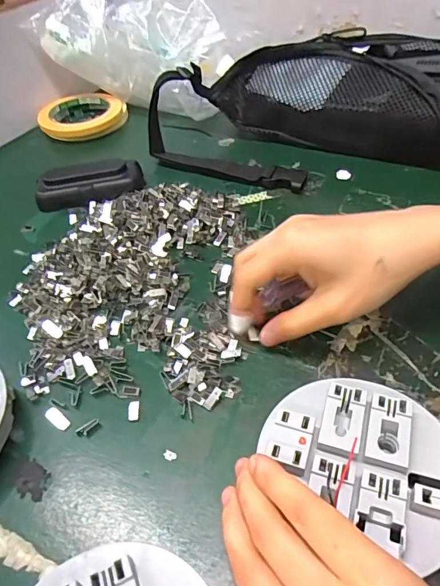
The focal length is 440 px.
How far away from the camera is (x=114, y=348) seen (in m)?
0.309

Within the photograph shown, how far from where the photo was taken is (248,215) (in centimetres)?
40.3

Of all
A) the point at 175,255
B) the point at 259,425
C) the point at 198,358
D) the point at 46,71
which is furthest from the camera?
the point at 46,71

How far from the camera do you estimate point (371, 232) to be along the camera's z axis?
251 millimetres

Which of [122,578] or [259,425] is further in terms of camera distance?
[259,425]

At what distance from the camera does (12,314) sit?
346mm

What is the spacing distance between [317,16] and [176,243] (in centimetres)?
34.8

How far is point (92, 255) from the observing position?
36.2cm

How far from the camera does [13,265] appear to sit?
0.390 m

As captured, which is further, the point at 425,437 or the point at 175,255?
the point at 175,255

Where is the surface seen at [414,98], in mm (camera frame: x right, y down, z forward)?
(175, -176, 396)

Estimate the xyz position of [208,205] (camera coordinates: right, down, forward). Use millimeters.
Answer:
(-10, -80, 401)

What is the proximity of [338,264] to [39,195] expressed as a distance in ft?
1.051

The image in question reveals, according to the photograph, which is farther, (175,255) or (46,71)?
(46,71)

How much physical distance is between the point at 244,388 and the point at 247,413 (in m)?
0.017

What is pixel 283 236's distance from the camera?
0.256 m

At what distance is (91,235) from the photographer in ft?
1.226

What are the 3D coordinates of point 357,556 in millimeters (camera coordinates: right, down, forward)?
(52, 100, 166)

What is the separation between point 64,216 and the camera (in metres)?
0.429

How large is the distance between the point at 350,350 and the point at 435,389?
0.181 ft

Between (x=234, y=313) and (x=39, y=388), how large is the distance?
138 mm

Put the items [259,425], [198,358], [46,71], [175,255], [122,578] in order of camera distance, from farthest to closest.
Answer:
[46,71], [175,255], [198,358], [259,425], [122,578]
